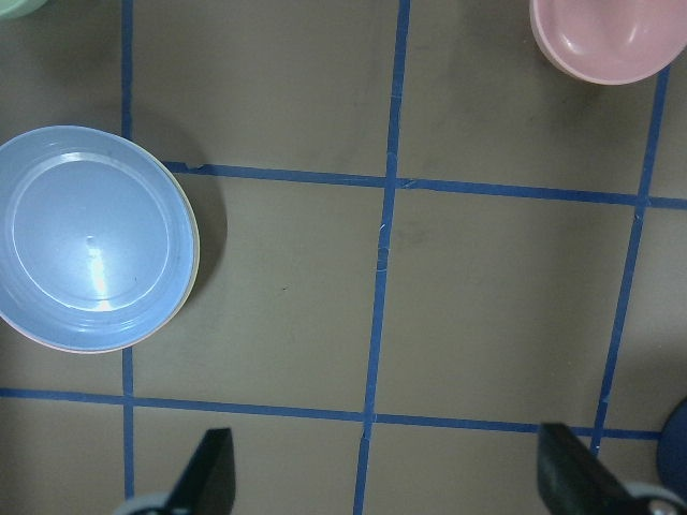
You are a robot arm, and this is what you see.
gripper lateral delta to the blue plate at column 99, row 246 ... 247 millimeters to the left
up/down move to align with the pink plate at column 604, row 42 (tool frame) ... 214 millimeters up
gripper lateral delta to the pink plate at column 604, row 42 ... 214 millimeters to the right
remaining stroke from the fingertips to the pink plate at column 604, row 42 ... 301 millimeters
